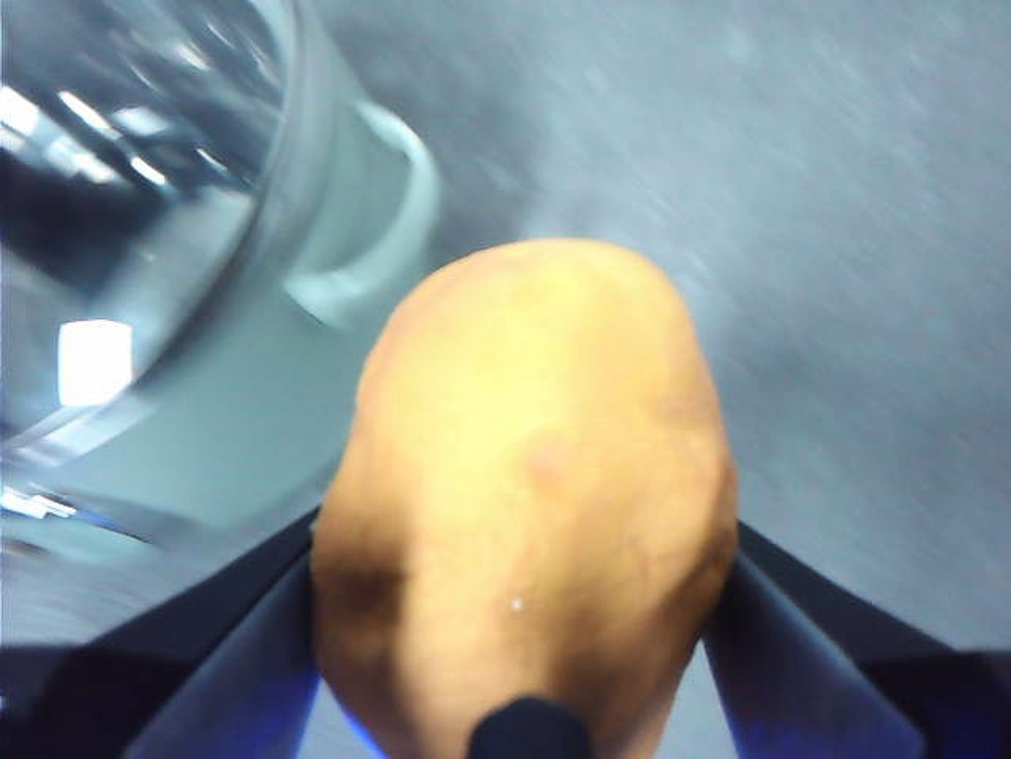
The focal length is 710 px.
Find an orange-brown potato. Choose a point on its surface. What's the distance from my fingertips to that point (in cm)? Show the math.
Where the fingertips would meet: pixel (517, 514), depth ≈ 13.4 cm
Orange-brown potato: pixel (528, 525), depth ≈ 7.9 cm
Ahead = object depth - fingertip depth = 7.9 - 13.4 = -5.5 cm
Right of the fingertips ≈ 0.1 cm
Down from the fingertips ≈ -0.9 cm
Total distance = √(ahead² + right² + down²) = √((-5.5)² + 0.1² + (-0.9)²) = 5.6 cm
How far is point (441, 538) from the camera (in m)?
0.081
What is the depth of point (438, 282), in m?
0.101
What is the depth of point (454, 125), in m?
0.396
